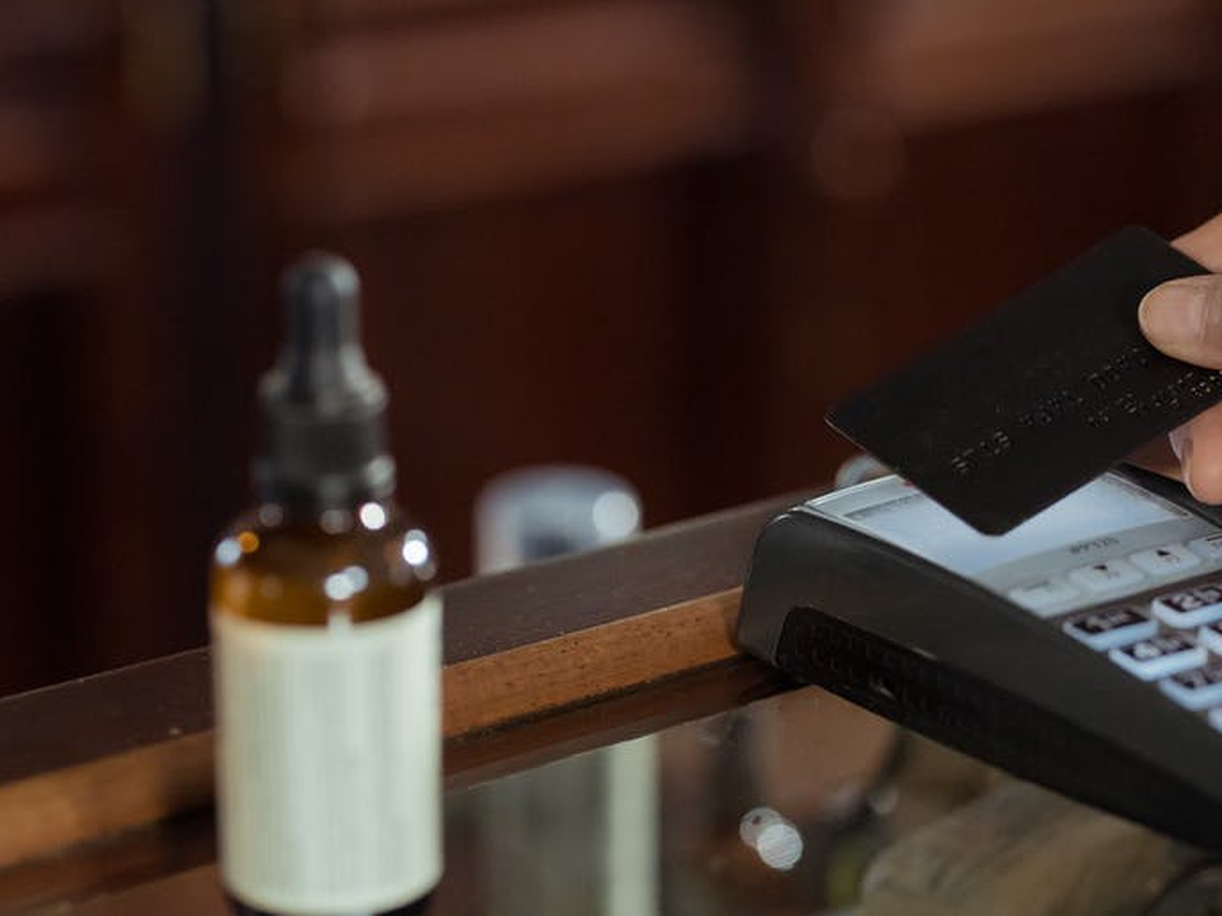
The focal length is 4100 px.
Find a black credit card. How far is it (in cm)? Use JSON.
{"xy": [1039, 388], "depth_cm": 83.7}
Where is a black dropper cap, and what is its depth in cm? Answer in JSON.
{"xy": [322, 397], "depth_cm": 71.0}
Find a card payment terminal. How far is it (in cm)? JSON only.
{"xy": [1160, 667], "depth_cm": 77.8}
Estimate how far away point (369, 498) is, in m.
0.72
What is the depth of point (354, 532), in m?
0.72
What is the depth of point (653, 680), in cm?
83.8
